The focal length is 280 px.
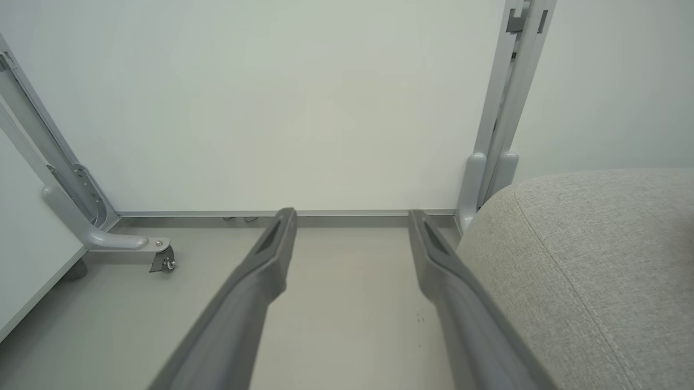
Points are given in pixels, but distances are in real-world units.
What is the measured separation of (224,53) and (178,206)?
439 millimetres

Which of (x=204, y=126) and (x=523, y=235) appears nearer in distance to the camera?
(x=523, y=235)

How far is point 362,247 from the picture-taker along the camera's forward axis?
0.715 m

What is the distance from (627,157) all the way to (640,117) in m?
0.093

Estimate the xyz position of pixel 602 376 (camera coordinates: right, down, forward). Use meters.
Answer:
(0.178, 0.126, 0.187)

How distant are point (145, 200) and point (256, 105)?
1.444 feet

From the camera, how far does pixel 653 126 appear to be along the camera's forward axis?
0.548 meters

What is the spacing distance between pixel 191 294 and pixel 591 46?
0.938 meters

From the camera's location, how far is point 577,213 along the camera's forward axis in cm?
28.1

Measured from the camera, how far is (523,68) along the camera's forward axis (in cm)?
50.7

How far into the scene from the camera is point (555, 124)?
1.840 feet

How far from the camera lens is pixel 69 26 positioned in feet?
1.586

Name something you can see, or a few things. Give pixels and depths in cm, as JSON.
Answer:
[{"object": "seat", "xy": [603, 263], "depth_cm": 23.4}]

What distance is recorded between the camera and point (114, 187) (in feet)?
2.326

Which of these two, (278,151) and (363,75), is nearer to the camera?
(363,75)

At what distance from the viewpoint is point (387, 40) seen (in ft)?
1.596

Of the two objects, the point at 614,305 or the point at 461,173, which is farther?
the point at 461,173

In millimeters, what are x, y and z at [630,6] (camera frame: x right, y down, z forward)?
(464, -310, 434)
